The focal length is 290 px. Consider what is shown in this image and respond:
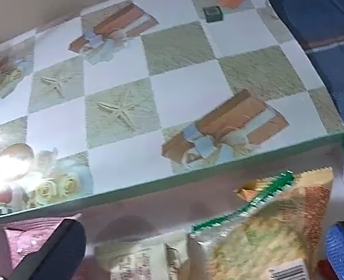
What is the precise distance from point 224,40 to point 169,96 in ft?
0.283

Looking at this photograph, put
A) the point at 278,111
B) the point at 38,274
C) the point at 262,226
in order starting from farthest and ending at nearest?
the point at 278,111
the point at 262,226
the point at 38,274

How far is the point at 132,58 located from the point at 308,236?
22.9 centimetres

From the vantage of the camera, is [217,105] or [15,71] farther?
[15,71]

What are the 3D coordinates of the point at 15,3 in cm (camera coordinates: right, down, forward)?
(-21.0, -17.4, 30.8)

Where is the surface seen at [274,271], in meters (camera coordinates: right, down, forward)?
(0.047, 0.063, 0.121)

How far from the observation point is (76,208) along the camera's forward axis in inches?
7.63

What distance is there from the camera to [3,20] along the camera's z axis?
0.323 metres

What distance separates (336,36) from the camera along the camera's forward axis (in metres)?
0.269

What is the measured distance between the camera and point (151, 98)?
25.6 centimetres

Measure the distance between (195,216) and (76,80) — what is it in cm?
18.3

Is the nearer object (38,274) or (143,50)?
(38,274)

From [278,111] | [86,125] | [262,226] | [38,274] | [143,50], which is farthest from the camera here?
[143,50]

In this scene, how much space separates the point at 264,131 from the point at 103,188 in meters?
0.136

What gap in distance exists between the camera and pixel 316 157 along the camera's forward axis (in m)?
0.197

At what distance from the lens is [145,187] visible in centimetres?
19.2

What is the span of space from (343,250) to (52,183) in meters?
0.219

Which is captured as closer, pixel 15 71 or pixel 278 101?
pixel 278 101

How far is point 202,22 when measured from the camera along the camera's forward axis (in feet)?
0.966

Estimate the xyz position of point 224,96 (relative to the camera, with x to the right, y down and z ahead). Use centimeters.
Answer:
(4.4, -3.7, 24.5)

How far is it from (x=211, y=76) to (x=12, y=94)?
0.222 m

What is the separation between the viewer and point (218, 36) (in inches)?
11.11

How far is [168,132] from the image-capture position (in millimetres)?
237
